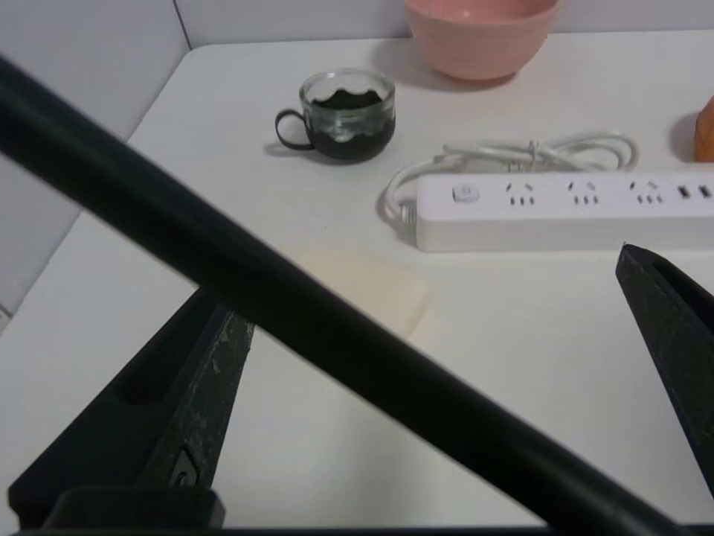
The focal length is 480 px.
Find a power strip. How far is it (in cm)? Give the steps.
Position in the image: (703, 209)
Endpoints: (597, 173), (597, 249)
Size in the image = 249 - 173 = 76 px
Actual size: about 5.3 cm
Distance = focal length * actual size / size in the image = 480 * 5.3 / 76 = 33.5 cm
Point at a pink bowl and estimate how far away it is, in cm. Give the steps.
Position in the image: (482, 36)
Endpoints: (416, 40), (544, 40)
Size in the image = 544 - 416 = 128 px
Actual size: about 12.1 cm
Distance = focal length * actual size / size in the image = 480 * 12.1 / 128 = 45.4 cm
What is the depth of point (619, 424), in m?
0.25
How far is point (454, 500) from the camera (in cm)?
22.4
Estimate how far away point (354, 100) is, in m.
0.40
